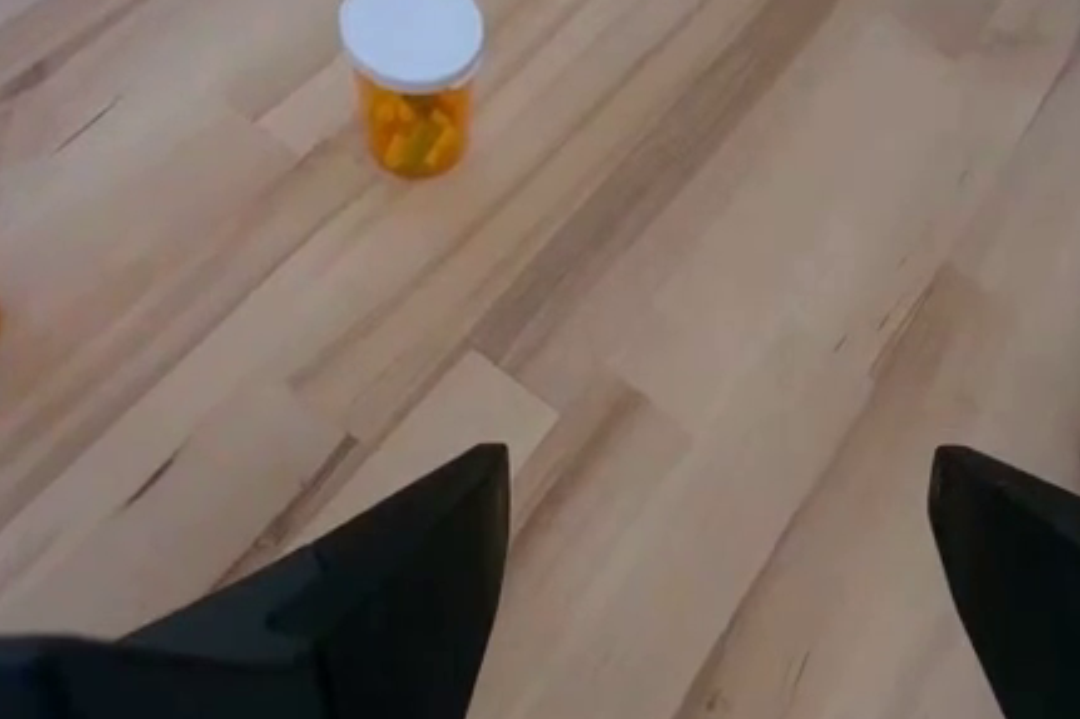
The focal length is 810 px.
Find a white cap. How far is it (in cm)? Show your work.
Location: (412, 16)
Edges: (342, 31), (482, 31)
Apparent size = 482 - 342 = 140 px
Physical size ≈ 4.4 cm
Depth = focal length * physical size / apparent size = 810 * 4.4 / 140 = 25.5 cm
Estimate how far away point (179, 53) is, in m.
0.31
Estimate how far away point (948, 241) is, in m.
0.37
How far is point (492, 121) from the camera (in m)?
0.33
